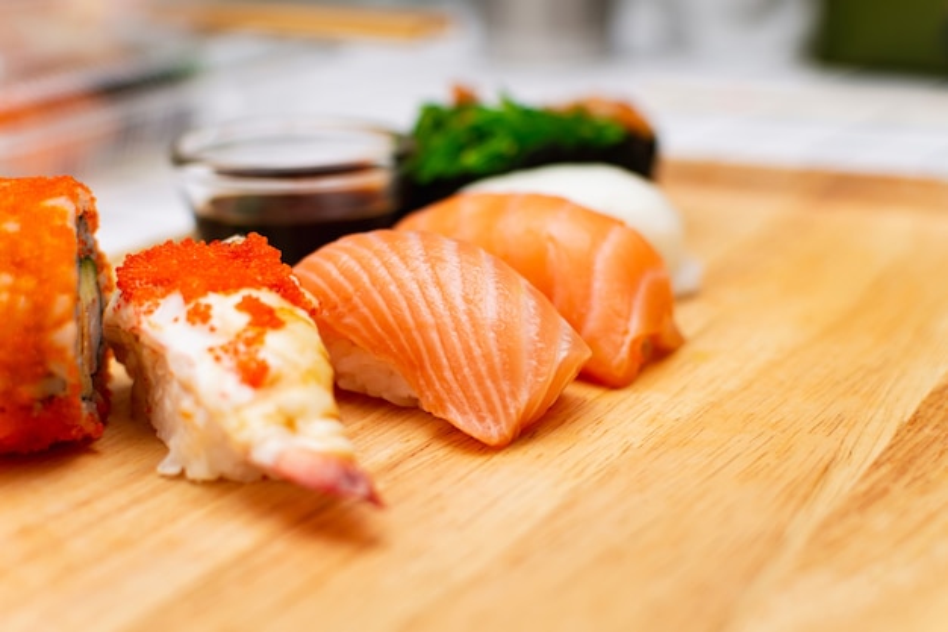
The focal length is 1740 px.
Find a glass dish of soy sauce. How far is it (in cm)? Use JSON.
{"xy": [290, 181], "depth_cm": 41.6}
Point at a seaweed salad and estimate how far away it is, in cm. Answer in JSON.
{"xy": [517, 143], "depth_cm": 45.4}
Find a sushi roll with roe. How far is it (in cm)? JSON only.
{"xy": [232, 367], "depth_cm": 31.3}
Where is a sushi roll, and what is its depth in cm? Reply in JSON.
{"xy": [442, 331], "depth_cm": 34.6}
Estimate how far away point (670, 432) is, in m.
0.345
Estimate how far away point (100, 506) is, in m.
0.320
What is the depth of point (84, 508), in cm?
32.0
